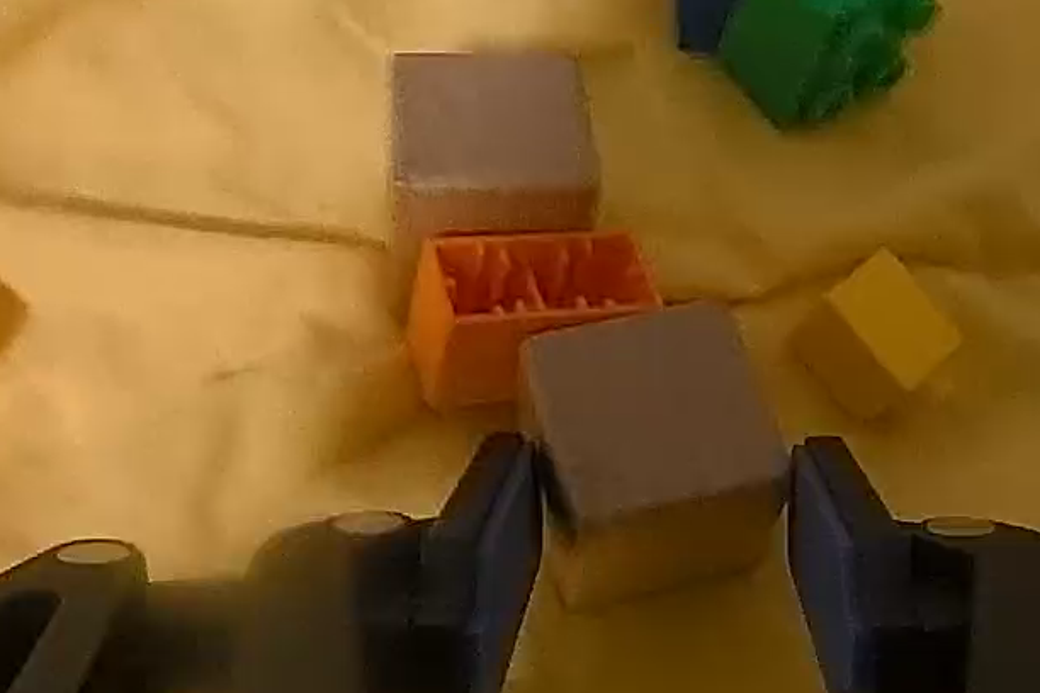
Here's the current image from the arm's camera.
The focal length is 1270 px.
Reading the image from its top edge downward, does the orange brick at (532,313) come before the green brick at (830,19)?
no
Sliding the orange brick at (532,313) toward the green brick at (830,19)? Push it right or left, as the camera sees it?
right
Tap the small yellow brick at (877,333) on its side farthest from the orange brick at (532,313). Does it scoot left or right as the camera sees it?
left
A scan reads the image's pixels row by row starting from the top. Which does it reach first, the green brick at (830,19) or the small yellow brick at (877,333)?
the green brick
Would taping a card over the left half of the image leave the green brick at (830,19) mostly uncovered?
yes
